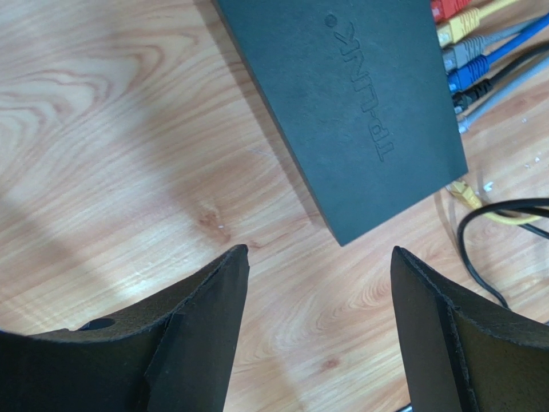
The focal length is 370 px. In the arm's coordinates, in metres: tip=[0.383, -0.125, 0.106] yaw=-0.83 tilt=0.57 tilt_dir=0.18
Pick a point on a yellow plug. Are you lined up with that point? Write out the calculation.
Yellow plug: pixel (464, 22)
Going straight down, the gripper lands at: (272, 183)
Offset right in the image ≈ 0.113 m
Offset up in the image ≈ 0.094 m
Image right, in the arm's axes = (cos(yaw), sin(yaw)) = (cos(-0.83), sin(-0.83)) = (0.675, -0.738)
Image up, in the arm's axes = (-sin(yaw), cos(yaw)) = (0.738, 0.675)
Move = offset right · image right + offset up · image up = 0.113 · (0.675, -0.738) + 0.094 · (0.738, 0.675) = (0.146, -0.020) m
New position = tip + move = (0.383, -0.125) + (0.146, -0.020) = (0.529, -0.145) m
Distance to move = √(0.146² + (-0.020)²) = 0.147 m
Lined up (within 0.02 m)? 0.147 ≥ 0.02, so no
